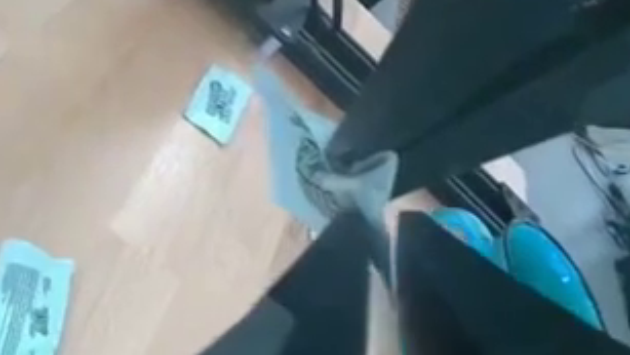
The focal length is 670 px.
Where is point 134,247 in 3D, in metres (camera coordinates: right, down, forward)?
(-0.092, 0.035, 0.340)

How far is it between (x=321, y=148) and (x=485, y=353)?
6.6 centimetres

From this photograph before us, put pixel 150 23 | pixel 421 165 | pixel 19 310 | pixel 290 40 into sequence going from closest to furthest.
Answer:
pixel 421 165
pixel 19 310
pixel 150 23
pixel 290 40

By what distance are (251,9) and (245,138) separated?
0.12 meters

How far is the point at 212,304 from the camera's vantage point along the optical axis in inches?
14.06

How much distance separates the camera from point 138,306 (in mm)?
324

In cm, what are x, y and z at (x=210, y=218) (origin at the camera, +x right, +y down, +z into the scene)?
(-6.1, 2.3, 38.8)

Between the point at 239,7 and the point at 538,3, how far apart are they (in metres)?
0.42

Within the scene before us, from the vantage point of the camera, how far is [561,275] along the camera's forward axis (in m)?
0.46

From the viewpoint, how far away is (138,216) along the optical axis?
352mm

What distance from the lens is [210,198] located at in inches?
15.57

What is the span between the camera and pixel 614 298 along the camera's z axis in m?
3.19

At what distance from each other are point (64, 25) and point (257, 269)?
181 millimetres

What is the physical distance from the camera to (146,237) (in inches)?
13.76

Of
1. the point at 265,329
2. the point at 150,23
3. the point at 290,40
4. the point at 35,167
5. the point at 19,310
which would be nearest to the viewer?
the point at 265,329

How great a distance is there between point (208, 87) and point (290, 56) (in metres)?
0.11

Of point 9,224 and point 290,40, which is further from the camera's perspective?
point 290,40

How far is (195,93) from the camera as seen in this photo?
1.423ft

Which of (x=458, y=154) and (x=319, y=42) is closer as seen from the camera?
(x=458, y=154)

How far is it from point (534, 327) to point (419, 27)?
0.232 ft

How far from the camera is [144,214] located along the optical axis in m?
0.35

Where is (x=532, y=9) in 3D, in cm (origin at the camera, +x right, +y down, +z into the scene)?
(3.8, -3.0, 11.6)

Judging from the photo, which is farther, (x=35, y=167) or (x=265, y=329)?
(x=35, y=167)
